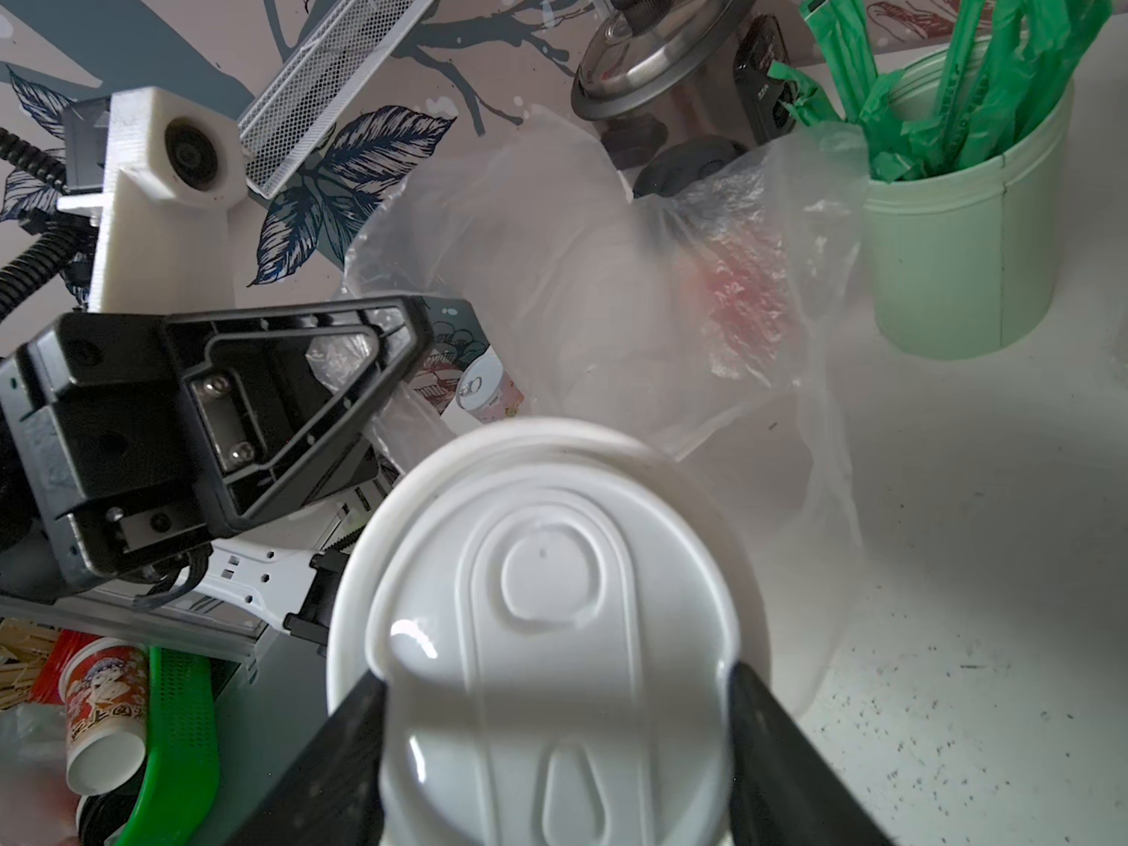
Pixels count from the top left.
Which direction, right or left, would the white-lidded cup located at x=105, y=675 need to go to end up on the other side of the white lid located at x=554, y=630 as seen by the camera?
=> Right
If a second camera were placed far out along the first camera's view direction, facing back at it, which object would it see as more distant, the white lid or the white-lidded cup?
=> The white lid
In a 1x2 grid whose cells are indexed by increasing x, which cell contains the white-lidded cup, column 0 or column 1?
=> Column 0
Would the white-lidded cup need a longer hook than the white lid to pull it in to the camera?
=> Yes
